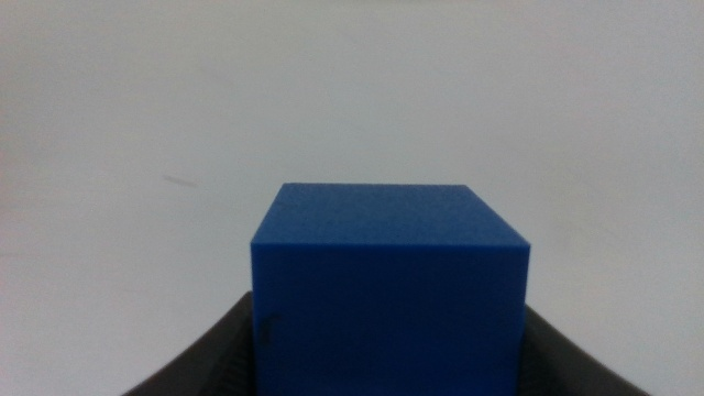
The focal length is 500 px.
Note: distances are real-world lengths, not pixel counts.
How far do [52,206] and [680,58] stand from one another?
35.0cm

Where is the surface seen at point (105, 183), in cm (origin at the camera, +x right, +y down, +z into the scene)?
(-12.8, -0.9, 26.6)

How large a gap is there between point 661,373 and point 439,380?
263 mm

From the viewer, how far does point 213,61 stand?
10.37 inches

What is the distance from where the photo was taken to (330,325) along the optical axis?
0.091 meters

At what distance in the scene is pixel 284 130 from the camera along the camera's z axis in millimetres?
268

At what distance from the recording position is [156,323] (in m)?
0.272

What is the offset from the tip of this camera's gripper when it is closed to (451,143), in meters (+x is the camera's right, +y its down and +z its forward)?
(0.051, -0.063, 0.154)

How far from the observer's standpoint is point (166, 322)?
272mm

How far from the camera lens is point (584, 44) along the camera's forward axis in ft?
0.890

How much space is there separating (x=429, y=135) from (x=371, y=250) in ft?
0.631

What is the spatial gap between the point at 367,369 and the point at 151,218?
207mm

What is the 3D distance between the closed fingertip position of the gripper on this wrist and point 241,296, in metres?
0.169

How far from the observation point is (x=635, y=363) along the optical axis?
28.7 centimetres

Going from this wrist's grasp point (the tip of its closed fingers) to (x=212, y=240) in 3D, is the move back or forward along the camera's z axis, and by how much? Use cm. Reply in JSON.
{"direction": "forward", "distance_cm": 15.2}

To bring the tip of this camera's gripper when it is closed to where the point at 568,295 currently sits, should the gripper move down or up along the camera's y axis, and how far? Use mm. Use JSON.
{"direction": "down", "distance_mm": 21}

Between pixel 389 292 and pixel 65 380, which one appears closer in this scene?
pixel 389 292

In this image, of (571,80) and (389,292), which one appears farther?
(571,80)

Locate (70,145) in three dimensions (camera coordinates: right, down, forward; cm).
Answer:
(-14.5, -2.9, 26.4)

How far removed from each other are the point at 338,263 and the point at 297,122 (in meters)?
0.188

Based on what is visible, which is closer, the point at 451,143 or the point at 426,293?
the point at 426,293

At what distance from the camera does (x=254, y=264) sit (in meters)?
0.092

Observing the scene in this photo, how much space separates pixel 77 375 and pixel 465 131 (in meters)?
0.250

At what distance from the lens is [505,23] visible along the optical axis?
0.269m

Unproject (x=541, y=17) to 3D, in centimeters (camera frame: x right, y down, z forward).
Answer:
(10.6, -9.9, 26.9)
